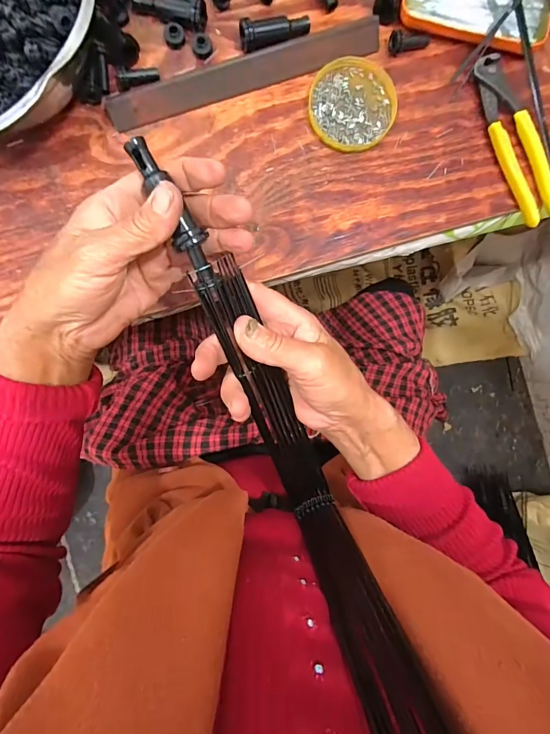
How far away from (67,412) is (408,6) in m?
0.476

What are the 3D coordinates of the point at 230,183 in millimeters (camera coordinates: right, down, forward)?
(-43, -177, 370)

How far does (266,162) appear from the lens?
0.373 m

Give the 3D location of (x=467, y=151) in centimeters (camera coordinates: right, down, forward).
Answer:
(19.4, -21.7, 38.4)

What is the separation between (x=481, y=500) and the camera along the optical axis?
112.3 cm

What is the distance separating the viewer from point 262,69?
0.366 meters

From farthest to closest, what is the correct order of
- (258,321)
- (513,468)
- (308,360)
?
1. (513,468)
2. (258,321)
3. (308,360)

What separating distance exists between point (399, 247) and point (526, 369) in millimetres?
993

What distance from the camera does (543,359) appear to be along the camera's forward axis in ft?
3.506

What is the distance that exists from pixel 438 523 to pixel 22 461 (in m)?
0.312

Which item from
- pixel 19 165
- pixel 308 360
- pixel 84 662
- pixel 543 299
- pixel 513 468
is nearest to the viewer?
pixel 84 662

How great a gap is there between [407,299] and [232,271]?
0.419m

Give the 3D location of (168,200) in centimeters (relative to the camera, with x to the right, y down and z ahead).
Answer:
(-6.0, -9.3, 21.4)

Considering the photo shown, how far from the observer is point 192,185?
24.0 centimetres

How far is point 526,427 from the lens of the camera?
3.894 ft

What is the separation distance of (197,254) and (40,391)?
135 mm

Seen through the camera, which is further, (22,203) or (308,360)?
(22,203)

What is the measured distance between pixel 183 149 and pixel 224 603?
1.232ft

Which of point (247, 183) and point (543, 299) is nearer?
point (247, 183)

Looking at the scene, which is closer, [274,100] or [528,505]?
[274,100]

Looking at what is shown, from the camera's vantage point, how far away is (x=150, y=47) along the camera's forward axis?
0.365 metres

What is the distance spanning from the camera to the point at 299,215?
0.374 meters

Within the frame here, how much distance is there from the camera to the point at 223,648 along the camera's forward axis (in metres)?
0.157
